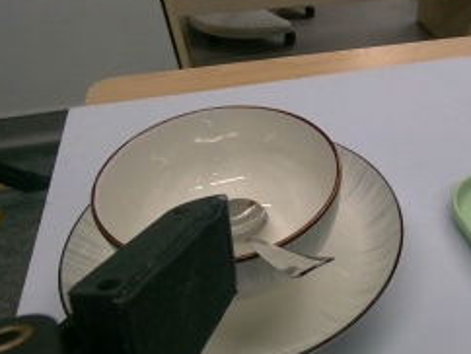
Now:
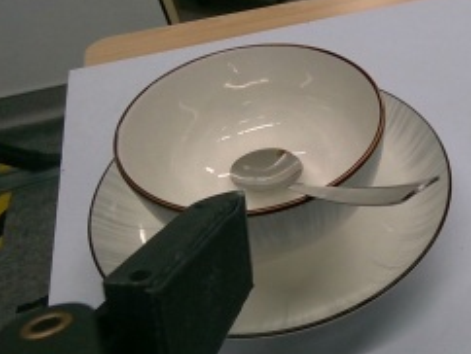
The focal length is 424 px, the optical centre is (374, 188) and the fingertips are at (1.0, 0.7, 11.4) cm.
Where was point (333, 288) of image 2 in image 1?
[280, 337]
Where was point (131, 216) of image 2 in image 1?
[102, 254]
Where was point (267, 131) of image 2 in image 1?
[238, 183]
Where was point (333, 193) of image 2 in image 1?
[276, 253]
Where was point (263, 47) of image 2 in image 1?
[239, 109]
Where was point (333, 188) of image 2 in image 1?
[278, 248]
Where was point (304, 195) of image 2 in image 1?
[253, 251]
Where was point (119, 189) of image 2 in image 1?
[93, 230]
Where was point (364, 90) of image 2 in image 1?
[325, 153]
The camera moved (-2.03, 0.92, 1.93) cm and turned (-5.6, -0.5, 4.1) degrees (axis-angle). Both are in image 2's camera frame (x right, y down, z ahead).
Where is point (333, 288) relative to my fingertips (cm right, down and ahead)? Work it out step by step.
Match in image 1: (280, 337)
Lens distortion: small
With the camera's turn undone = (280, 337) rotated by (5.6, 0.5, -4.1) degrees = (296, 298)
Shift in x = 296 - 333 = -37 px
Pixels from centre = 296 - 374 = -78 px
Depth = (focal length * move right - pixels from centre * move ahead) / shift = (424 * (-2.03) - (-78) * 1.93) / (-37) = (-860.72 - (-150.54)) / (-37) = -710.18 / (-37) = 19.2 cm
Right of the camera = (x - centre x) * depth / focal length = (333 - 374) * 19.2 / 424 = -1.9 cm
Down from the camera = (y - centre y) * depth / focal length = (288 - 188) * 19.2 / 424 = 4.5 cm
From the fingertips = (right, down, depth) - fingertips = (-1.9, 4.5, 19.2) - (1.0, 0.7, 11.4) = (-2.9, 3.8, 7.8) cm
Between the fingers? no
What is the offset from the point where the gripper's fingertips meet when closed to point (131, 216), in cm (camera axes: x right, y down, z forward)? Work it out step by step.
Match in image 1: (102, 254)
Lens distortion: small
With the camera's turn undone = (102, 254) rotated by (5.6, 0.5, -4.1) degrees = (114, 231)
Shift in x = 114 - 131 = -17 px
Pixels from centre = 114 - 374 = -260 px
Depth = (focal length * move right - pixels from centre * move ahead) / shift = (424 * (-2.03) - (-260) * 1.93) / (-17) = (-860.72 - (-501.8)) / (-17) = -358.92 / (-17) = 21.1 cm
Right of the camera = (x - centre x) * depth / focal length = (131 - 374) * 21.1 / 424 = -12.1 cm
Down from the camera = (y - centre y) * depth / focal length = (216 - 188) * 21.1 / 424 = 1.4 cm
From the fingertips = (right, down, depth) - fingertips = (-12.1, 1.4, 21.1) - (1.0, 0.7, 11.4) = (-13.1, 0.7, 9.7) cm
Between the fingers? no
